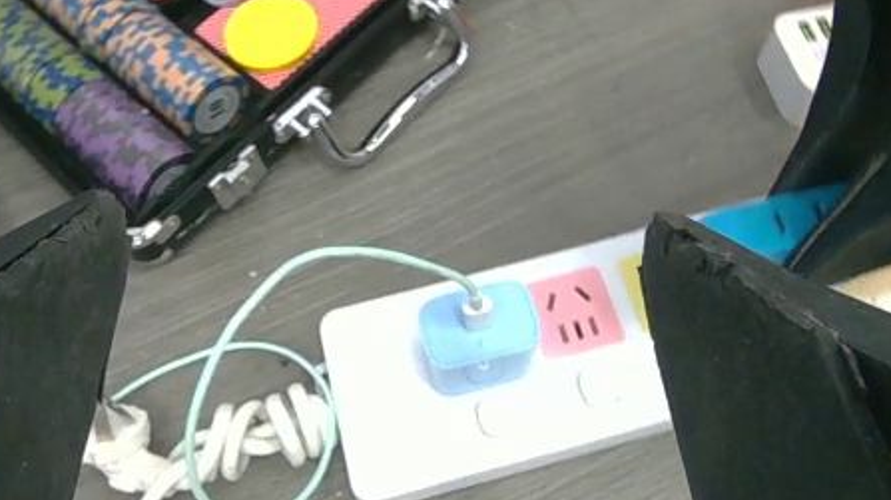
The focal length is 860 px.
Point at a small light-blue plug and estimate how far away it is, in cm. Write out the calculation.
Pixel: (475, 341)
Edge pixels: (424, 351), (540, 322)
Apparent size = √((540 - 424)² + (351 - 322)²) = 120 px
Actual size ≈ 4.3 cm
Depth = focal length · actual size / apparent size = 860 · 4.3 / 120 = 30.8 cm
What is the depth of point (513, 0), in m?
0.48
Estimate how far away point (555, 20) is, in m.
0.47
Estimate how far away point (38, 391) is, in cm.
11.1
